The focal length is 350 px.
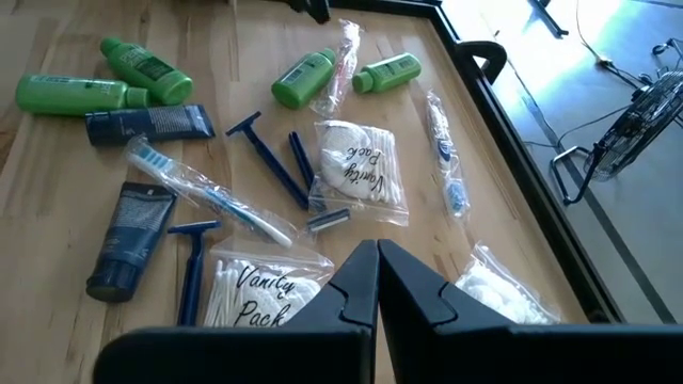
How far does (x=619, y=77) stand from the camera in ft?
8.135

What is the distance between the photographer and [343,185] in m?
0.326

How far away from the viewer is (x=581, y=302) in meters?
0.336

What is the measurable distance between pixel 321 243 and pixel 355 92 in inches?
8.21

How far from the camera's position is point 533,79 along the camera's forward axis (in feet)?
7.186

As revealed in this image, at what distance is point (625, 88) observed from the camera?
2411mm

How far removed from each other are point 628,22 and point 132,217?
4160 millimetres

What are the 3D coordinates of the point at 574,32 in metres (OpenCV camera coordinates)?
(1.792, -1.258, 2.708)

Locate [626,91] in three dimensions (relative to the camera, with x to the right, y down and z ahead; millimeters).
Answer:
(1952, -701, 2395)

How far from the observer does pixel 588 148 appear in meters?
1.918

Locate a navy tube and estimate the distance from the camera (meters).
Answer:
(151, 124), 0.312 meters

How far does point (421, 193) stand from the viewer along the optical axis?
14.36 inches

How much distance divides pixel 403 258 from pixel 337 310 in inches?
1.21

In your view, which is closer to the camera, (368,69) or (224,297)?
(224,297)

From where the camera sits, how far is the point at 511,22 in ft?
8.388

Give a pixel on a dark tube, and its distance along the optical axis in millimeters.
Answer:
(131,237), 253 millimeters

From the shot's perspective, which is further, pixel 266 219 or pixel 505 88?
pixel 505 88

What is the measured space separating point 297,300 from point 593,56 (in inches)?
125.33

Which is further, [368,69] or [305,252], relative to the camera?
[368,69]
